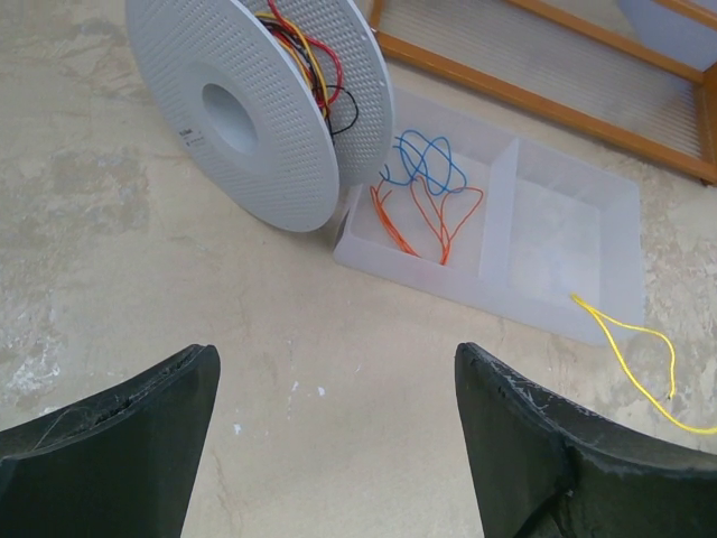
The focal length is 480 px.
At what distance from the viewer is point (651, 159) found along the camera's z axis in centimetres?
61.2

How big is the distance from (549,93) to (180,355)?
1.929 ft

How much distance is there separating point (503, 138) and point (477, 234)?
3.99 inches

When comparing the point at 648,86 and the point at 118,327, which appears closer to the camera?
the point at 118,327

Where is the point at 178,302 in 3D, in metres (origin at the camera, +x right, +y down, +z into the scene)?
(-0.144, 0.027, 0.385)

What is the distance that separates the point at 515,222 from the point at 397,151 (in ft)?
0.483

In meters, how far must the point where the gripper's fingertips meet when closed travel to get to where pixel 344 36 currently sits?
0.235

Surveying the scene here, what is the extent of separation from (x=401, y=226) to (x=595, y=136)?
0.294 m

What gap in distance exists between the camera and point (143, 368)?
36.1cm

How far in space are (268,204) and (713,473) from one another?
369 mm

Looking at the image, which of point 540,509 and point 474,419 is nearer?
point 540,509

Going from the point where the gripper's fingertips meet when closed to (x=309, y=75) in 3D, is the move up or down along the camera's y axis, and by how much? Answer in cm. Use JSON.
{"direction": "up", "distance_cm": 15.7}

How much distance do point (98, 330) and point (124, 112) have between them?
20.0cm

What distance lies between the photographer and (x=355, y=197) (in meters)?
0.415

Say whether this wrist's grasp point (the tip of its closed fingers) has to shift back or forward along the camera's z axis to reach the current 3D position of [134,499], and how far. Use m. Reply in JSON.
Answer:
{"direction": "back", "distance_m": 0.055}

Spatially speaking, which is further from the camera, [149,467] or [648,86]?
[648,86]

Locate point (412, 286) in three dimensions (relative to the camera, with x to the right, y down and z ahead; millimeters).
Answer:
(50, 16, 444)

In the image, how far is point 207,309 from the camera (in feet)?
1.279

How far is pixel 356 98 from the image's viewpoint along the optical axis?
335mm

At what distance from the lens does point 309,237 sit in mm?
439

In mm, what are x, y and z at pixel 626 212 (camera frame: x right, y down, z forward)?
(286, -60, 509)

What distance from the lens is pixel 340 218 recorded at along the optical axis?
1.485ft

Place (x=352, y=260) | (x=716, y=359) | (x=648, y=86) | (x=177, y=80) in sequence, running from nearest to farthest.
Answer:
(x=177, y=80), (x=352, y=260), (x=716, y=359), (x=648, y=86)

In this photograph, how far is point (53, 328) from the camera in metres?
0.352

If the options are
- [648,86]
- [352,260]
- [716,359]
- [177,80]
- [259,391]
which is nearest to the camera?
[177,80]

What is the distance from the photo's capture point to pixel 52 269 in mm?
367

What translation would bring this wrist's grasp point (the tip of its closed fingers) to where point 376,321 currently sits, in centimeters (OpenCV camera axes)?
(2.4, 2.0, 27.9)
